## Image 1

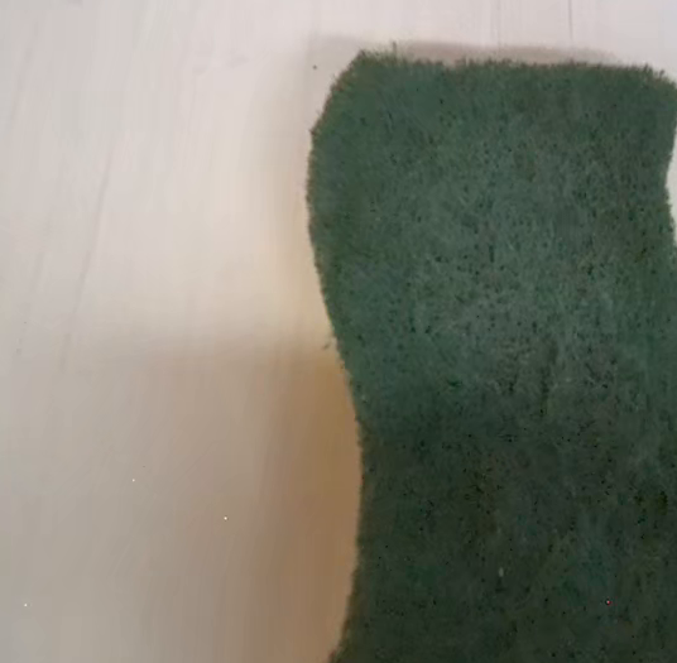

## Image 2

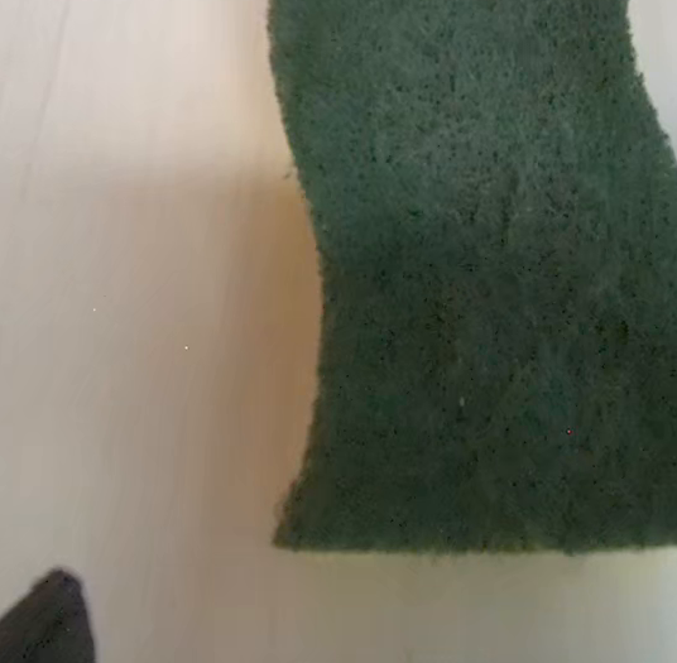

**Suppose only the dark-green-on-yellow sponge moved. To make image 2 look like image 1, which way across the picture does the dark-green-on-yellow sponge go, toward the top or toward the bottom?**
Toward the bottom

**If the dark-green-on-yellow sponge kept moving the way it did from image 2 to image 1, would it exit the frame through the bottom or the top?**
The bottom

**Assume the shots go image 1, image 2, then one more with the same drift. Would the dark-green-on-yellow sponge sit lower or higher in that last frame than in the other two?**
Higher

